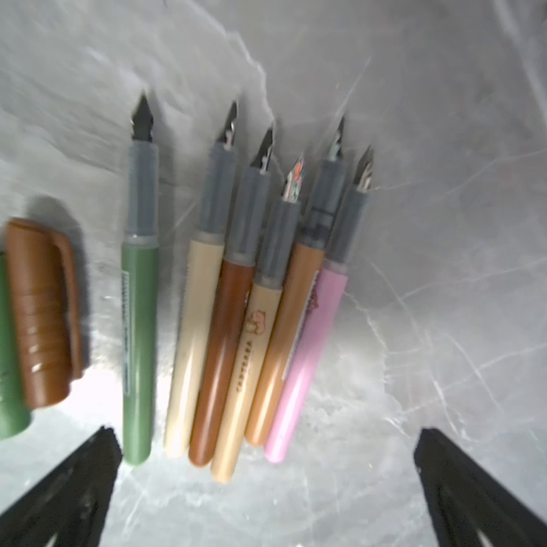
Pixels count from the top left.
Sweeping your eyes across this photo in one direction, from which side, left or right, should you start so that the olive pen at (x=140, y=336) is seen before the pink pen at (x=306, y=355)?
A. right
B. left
B. left

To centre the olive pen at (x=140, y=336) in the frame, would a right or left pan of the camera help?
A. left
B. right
A. left

